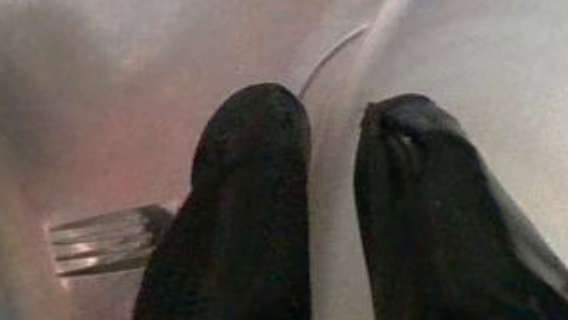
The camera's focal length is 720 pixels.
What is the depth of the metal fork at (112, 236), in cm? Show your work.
Actual size ≈ 2.1 cm
Edge pixels: (110, 213), (117, 271)
Size in the image = √((117 − 110)² + (271 − 213)²) = 58 px
Distance = focal length × actual size / size in the image = 720 × 2.1 / 58 = 26.1 cm
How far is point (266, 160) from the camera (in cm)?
7.7
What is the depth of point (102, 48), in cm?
29.0
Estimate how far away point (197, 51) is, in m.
0.283
